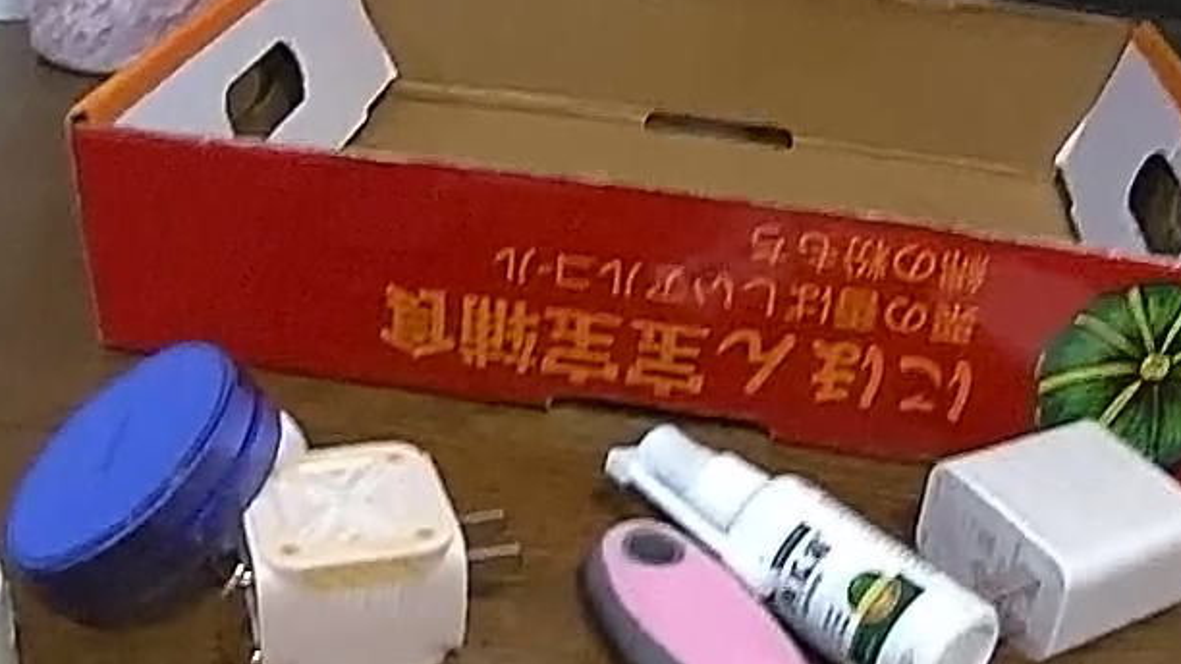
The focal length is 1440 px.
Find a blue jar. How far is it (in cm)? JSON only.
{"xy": [128, 479], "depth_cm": 28.7}
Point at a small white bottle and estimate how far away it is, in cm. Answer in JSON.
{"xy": [809, 572], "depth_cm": 28.1}
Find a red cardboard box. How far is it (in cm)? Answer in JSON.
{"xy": [676, 313], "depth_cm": 34.8}
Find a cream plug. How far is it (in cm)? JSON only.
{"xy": [361, 587], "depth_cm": 27.6}
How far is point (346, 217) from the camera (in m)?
0.358
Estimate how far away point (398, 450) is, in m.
0.305
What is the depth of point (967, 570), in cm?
30.4
